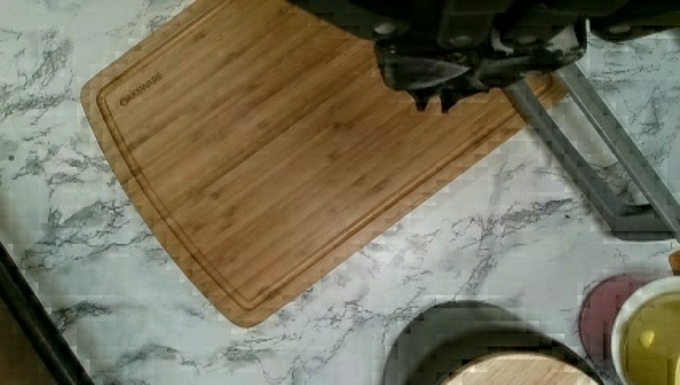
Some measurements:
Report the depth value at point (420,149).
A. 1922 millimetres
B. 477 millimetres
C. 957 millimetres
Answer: B
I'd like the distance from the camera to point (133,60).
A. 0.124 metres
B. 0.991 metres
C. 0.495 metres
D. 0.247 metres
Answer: C
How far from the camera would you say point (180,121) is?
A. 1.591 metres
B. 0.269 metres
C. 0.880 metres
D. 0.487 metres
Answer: D
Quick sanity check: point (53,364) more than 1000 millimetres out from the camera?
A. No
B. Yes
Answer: A
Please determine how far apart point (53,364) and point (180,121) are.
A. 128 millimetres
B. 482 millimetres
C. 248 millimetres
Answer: C
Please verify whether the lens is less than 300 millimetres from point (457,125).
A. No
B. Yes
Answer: A
